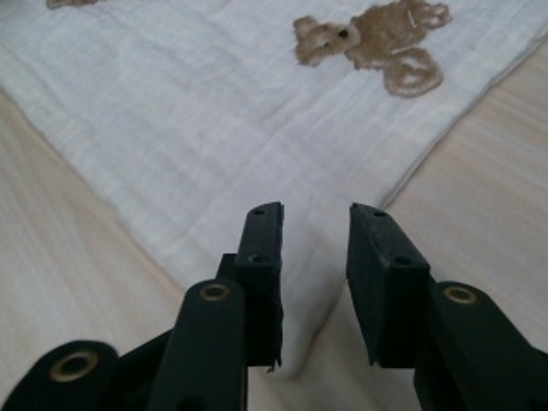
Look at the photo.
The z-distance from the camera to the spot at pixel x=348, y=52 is 175 millimetres.
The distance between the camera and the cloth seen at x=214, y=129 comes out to 162 millimetres.
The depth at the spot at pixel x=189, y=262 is 136 millimetres.
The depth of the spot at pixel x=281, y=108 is 163 millimetres.
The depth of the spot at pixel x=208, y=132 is 162 millimetres.
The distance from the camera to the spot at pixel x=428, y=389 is 65 millimetres.
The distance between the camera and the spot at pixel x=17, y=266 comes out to 144 millimetres.
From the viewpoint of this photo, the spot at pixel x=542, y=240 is 124 millimetres away.
